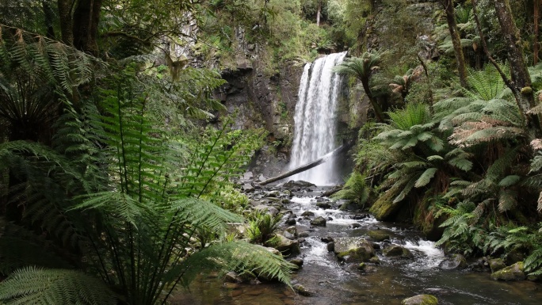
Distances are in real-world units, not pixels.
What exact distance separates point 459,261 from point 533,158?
165 cm

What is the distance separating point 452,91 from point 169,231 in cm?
694

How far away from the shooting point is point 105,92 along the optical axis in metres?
1.69

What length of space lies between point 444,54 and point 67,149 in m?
9.65

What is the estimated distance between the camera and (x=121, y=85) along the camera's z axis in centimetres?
196

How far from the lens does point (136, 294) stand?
1.79 m

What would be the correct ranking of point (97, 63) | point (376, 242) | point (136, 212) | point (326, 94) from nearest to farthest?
point (136, 212) → point (97, 63) → point (376, 242) → point (326, 94)

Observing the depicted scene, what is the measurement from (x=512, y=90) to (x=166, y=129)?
15.3ft

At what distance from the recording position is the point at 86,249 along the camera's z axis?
1.81 m

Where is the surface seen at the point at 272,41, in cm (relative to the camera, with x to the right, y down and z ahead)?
(1, -135, 438)

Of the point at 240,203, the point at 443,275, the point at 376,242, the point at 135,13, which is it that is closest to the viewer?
the point at 135,13

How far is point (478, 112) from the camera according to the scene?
528cm

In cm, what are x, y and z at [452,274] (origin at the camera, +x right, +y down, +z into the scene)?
(237, 159, 470)

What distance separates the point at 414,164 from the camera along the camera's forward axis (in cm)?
662

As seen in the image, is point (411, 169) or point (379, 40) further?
point (379, 40)

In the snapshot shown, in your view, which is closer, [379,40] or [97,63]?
[97,63]

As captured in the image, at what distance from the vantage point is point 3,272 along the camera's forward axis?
157 cm

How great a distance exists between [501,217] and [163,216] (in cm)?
506

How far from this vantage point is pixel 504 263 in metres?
4.55

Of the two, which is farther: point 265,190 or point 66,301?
point 265,190

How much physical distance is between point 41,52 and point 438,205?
5.73m

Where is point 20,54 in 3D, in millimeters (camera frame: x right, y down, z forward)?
(-1121, -441, 1617)

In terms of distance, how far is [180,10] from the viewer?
3.57m
